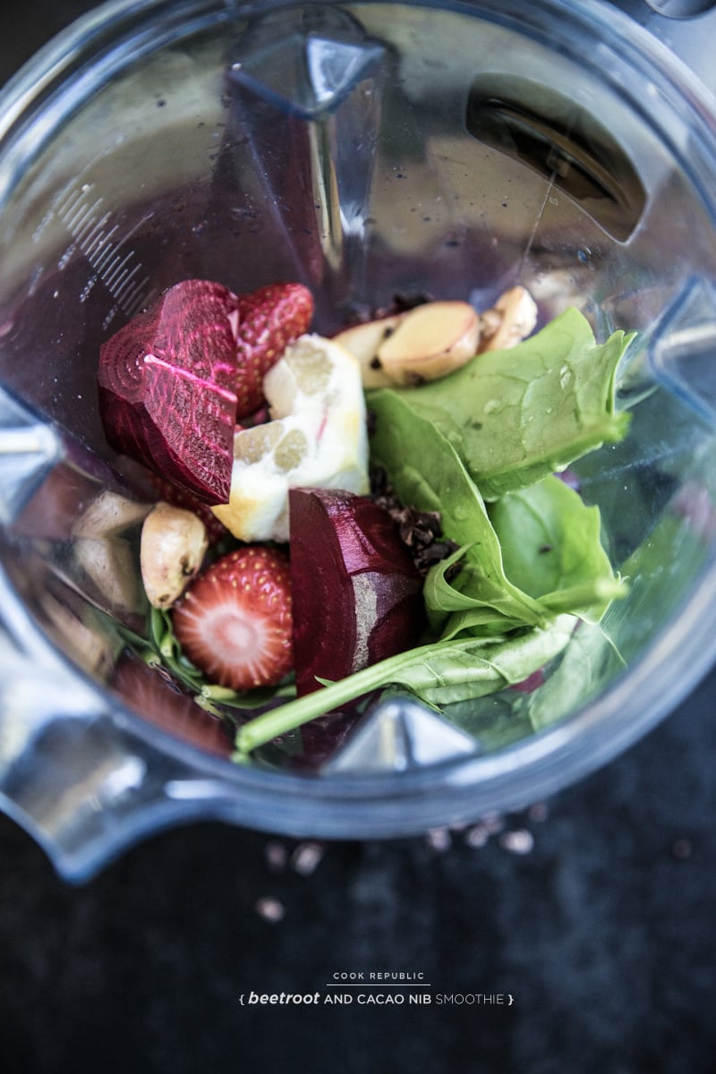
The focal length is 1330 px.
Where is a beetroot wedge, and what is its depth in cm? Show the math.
Position in the image: (175, 388)
Edges: (175, 483), (177, 284)
Apparent span = √((177 − 175)² + (483 − 284)²) = 199 px
Real span ≈ 4.4 cm
Distance = focal length × real span ÷ apparent span = 1330 × 4.4 ÷ 199 = 29.4 cm
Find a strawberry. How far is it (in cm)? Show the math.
Position in the image: (240, 618)
Edges: (229, 686), (251, 544)
Apparent span = √((251 − 229)² + (686 − 544)²) = 144 px
Real span ≈ 3.3 cm
Distance = focal length × real span ÷ apparent span = 1330 × 3.3 ÷ 144 = 30.5 cm
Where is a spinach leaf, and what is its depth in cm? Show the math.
Position in the image: (421, 677)
Edges: (237, 731), (569, 635)
Apparent span = √((569 − 237)² + (731 − 635)²) = 346 px
Real span ≈ 7.5 cm
Distance = focal length × real span ÷ apparent span = 1330 × 7.5 ÷ 346 = 28.8 cm
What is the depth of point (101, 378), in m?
0.290
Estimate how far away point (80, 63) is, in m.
0.281
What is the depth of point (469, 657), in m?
0.289
